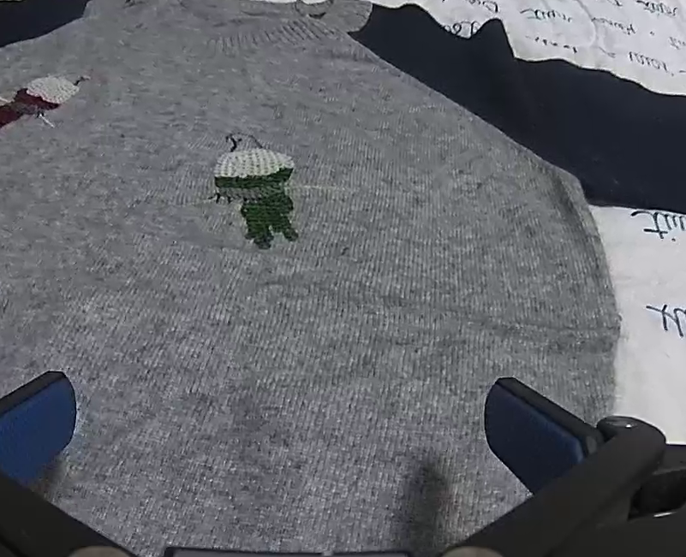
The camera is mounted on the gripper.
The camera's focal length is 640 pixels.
Q1. Tell me the distance from the viewpoint to the spot at (653, 136).
A1. 13.1 inches

Q2. What's the depth to the spot at (196, 13)?
A2. 15.8 inches

Q3. Hey, which is nearer the camera, the spot at (87, 514) or the spot at (221, 438)?
A3. the spot at (87, 514)

Q4. what is distance of the spot at (99, 12) to the camera
A4. 15.5 inches

Q5. How do the spot at (148, 37) and the spot at (11, 278) compare, which is closer to the camera?
A5. the spot at (11, 278)

Q6. What's the spatial distance between the spot at (148, 37) and the spot at (221, 438)?
A6. 11.2 inches

Q7. If you measured straight from the spot at (11, 278) to the spot at (87, 514) with a ruler, what would you get?
A7. 4.0 inches

